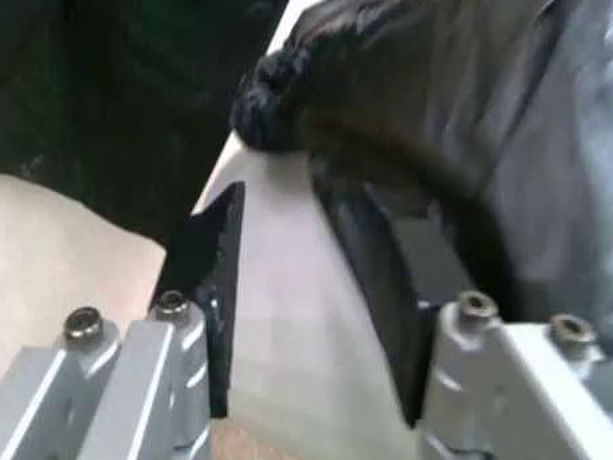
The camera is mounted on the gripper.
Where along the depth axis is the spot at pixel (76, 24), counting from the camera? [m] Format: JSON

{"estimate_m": 0.303}

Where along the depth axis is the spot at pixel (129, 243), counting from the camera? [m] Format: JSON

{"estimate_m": 0.464}

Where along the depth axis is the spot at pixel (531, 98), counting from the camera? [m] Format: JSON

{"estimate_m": 0.129}

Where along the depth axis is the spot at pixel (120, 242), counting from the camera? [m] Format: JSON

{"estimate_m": 0.454}

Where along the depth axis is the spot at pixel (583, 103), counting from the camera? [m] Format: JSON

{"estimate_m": 0.128}

